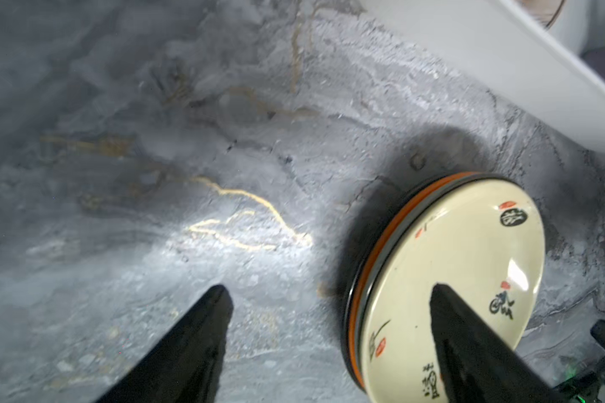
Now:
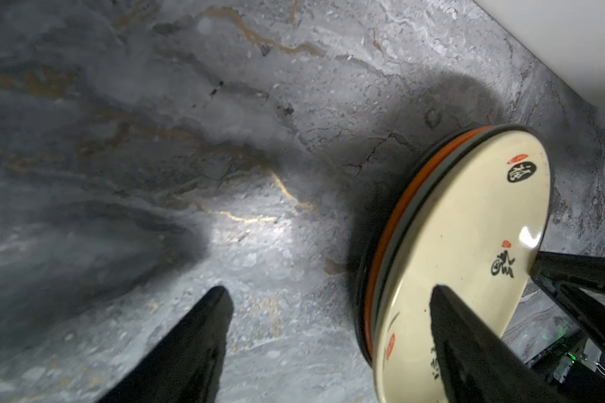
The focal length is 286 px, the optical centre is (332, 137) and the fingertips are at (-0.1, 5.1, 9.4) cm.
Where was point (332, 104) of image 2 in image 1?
[325, 153]
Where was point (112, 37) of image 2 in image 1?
[159, 112]
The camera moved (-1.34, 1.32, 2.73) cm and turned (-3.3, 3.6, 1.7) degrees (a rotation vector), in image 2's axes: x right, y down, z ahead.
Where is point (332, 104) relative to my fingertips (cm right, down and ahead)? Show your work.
Same point in image 1: (325, 153)
Lens distortion: small, but non-square pixels can throw off triangulation
Estimated depth ≈ 12.6 cm
Right of the camera = (x - centre x) · depth / focal length = (332 - 332) · 12.6 / 286 = 0.0 cm
Down from the camera = (y - centre y) · depth / focal length = (104 - 137) · 12.6 / 286 = -1.5 cm
From the fingertips = (right, down, depth) - fingertips = (0.0, -1.5, 12.6) - (-0.1, 5.1, 9.4) = (0.1, -6.6, 3.2) cm
Would closing now pinch that exact spot? no
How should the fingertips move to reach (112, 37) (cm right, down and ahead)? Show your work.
Same point in image 1: (159, 112)
Lens distortion: small
With the camera's turn undone = (159, 112) rotated by (3.3, -3.6, -1.7) degrees = (131, 100)
Parallax in y = 100 - 37 = 63 px
Pixels from centre = 100 - 137 = -37 px
Depth = (focal length · move down - pixels from centre · move ahead) / parallax = (286 · 1.32 - (-37) · 2.73) / 63 = (377.52 - (-101.01)) / 63 = 478.53 / 63 = 7.6 cm
Right of the camera ≈ -5.9 cm
Down from the camera ≈ -2.5 cm
From the fingertips = (right, down, depth) - fingertips = (-5.9, -2.5, 7.6) - (-0.1, 5.1, 9.4) = (-5.8, -7.6, -1.8) cm
Would closing now pinch that exact spot? no
